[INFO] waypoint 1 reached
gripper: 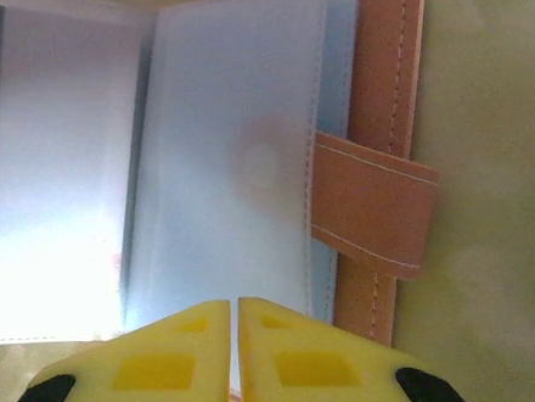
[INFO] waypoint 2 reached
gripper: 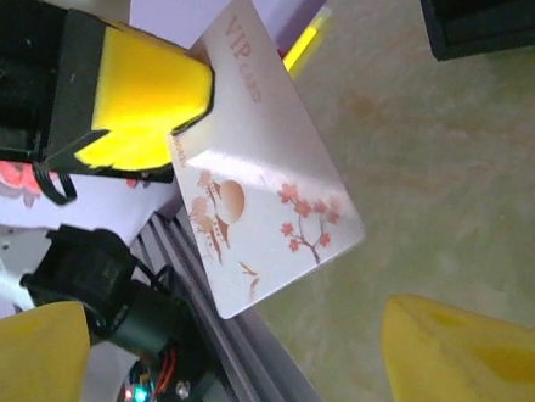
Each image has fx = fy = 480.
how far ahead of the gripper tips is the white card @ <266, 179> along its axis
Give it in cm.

4.4

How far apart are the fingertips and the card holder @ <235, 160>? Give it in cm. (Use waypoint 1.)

3.5

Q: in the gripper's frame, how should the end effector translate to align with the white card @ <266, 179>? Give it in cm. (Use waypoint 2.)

right 0.9, up 0.7

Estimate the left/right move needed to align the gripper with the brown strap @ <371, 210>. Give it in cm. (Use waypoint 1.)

right 2.6

